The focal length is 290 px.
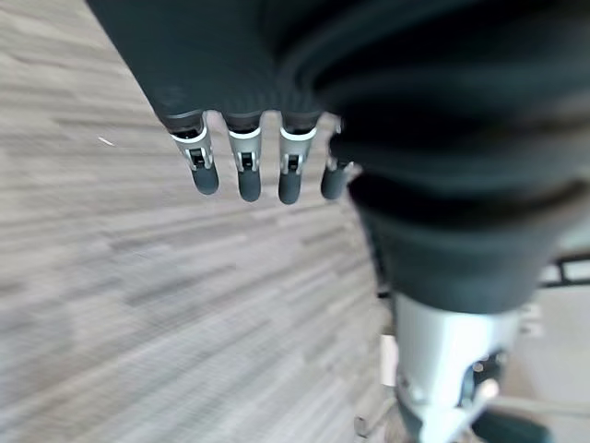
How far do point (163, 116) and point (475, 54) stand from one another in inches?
3.49

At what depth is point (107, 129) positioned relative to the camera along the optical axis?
618 millimetres

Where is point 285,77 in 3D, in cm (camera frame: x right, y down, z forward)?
(-0.4, -4.0, 7.2)

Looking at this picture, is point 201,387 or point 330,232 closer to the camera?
point 201,387

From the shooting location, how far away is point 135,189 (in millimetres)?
639

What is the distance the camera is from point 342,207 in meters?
1.280

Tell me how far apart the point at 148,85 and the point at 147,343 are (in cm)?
66.0

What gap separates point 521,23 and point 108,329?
0.695m

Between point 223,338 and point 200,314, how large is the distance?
93 millimetres

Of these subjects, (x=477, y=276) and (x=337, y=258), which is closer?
(x=477, y=276)

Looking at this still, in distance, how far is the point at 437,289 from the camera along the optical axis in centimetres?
6.6

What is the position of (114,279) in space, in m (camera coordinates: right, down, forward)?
(-0.379, 0.080, 0.584)

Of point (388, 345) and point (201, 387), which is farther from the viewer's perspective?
point (388, 345)

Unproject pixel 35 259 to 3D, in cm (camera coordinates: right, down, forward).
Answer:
(-46.5, 3.5, 50.0)

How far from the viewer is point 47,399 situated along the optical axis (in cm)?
48.1

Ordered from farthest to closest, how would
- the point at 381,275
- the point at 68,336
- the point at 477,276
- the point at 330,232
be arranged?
the point at 381,275, the point at 330,232, the point at 68,336, the point at 477,276

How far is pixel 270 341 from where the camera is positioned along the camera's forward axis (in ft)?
2.818

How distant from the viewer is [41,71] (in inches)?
21.63

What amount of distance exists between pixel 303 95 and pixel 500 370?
0.287ft

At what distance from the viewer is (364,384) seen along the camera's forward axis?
1.189 meters

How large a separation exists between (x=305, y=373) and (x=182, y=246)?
1.879ft

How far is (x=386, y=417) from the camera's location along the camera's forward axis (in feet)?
4.173

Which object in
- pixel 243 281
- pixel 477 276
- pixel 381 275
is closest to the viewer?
pixel 477 276
